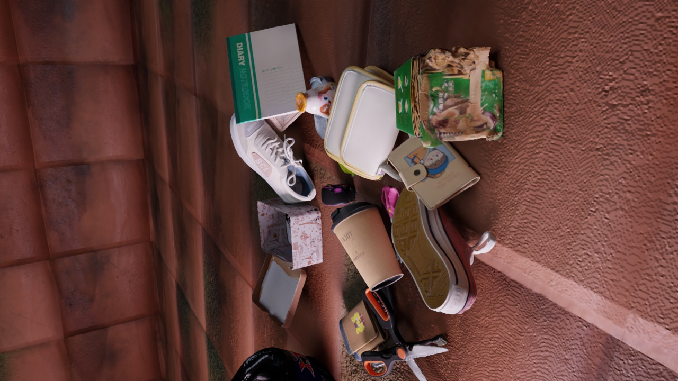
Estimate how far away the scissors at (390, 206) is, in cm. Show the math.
Edges: (397, 189), (400, 262)
True size parallel to the image plane ≈ 12.4 cm
Size in pixels = √((400 - 397)² + (262 - 189)²) = 73 px
Focal length ≈ 490 px
Depth = focal length · true size / size in pixels = 490 · 12.4 / 73 = 83.2 cm
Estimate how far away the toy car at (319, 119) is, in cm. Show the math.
Edges: (329, 77), (320, 138)
True size parallel to the image plane ≈ 11.9 cm
Size in pixels = √((329 - 320)² + (138 - 77)²) = 62 px
Depth = focal length · true size / size in pixels = 490 · 11.9 / 62 = 94.0 cm
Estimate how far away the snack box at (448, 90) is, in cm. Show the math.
Edges: (395, 97), (503, 97)
True size parallel to the image plane ≈ 13.9 cm
Size in pixels = 503 - 395 = 108 px
Depth = focal length · true size / size in pixels = 490 · 13.9 / 108 = 63.1 cm
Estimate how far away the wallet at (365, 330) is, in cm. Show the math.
Edges: (351, 310), (373, 349)
True size parallel to the image plane ≈ 8.6 cm
Size in pixels = √((373 - 351)² + (349 - 310)²) = 45 px
Depth = focal length · true size / size in pixels = 490 · 8.6 / 45 = 93.6 cm
